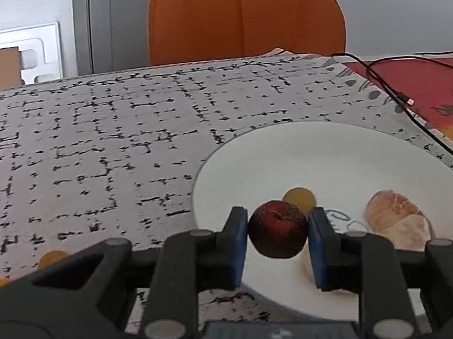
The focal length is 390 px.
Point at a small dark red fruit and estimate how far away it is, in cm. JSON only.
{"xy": [276, 224], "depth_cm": 13.5}
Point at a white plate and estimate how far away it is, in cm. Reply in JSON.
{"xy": [343, 162], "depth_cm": 32.9}
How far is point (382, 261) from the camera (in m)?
0.09
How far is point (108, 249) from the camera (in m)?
0.09
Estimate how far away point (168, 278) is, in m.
0.08
